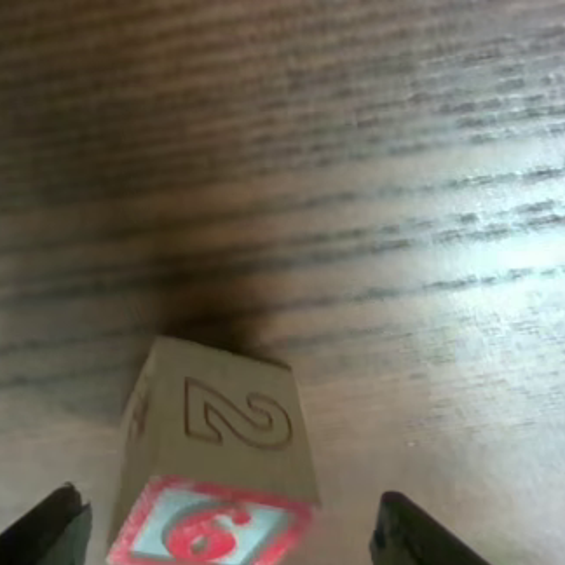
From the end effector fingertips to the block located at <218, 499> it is 1.0 cm.
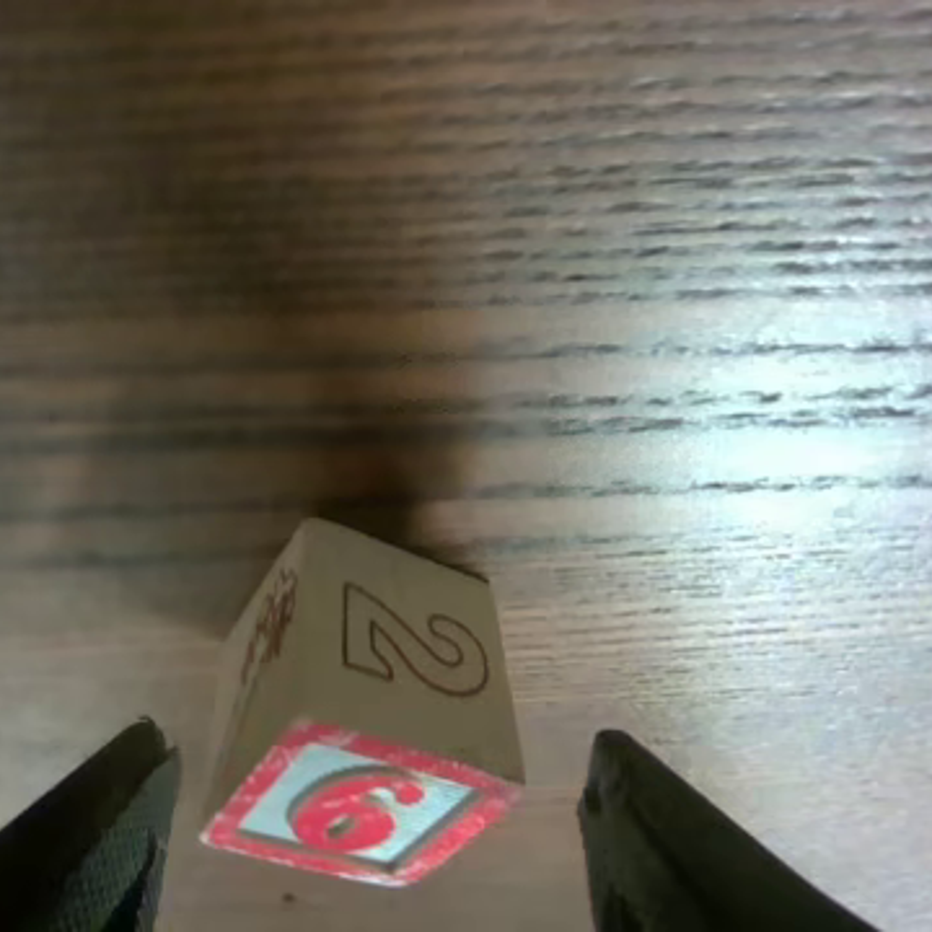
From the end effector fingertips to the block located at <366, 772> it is 0.5 cm.
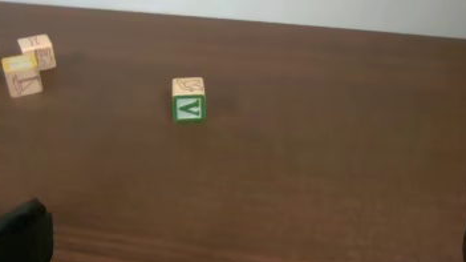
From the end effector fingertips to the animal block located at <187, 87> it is 31.6 cm.
